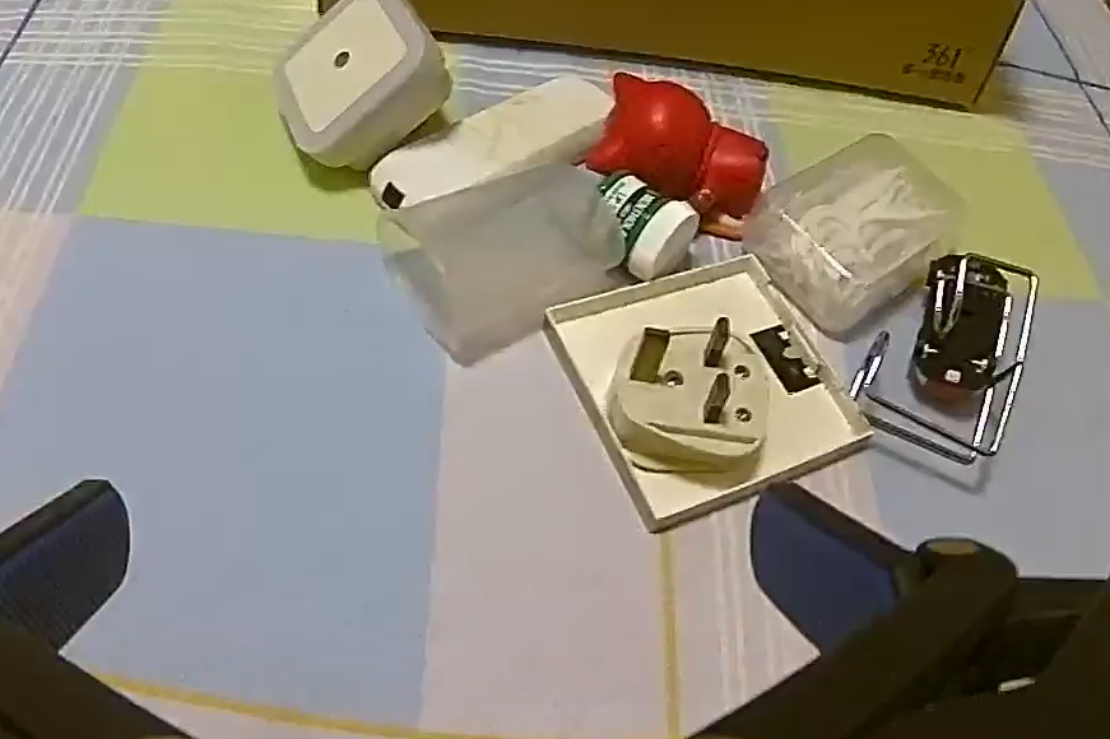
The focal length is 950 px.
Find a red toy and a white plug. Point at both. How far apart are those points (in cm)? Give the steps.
Red toy: at (665, 138), depth ~ 34.7 cm
White plug: at (687, 403), depth ~ 28.4 cm
Offset in the image plane ~ 9.0 cm
Depth offset = 34.7 - 28.4 = 6.3 cm
Straight-line distance = sqrt(offset in the image plane**2 + depth offset**2) = sqrt(9.0**2 + 6.3**2) = 11.0 cm
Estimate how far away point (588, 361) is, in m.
0.32
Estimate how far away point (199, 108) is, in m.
0.39
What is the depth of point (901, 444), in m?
0.30
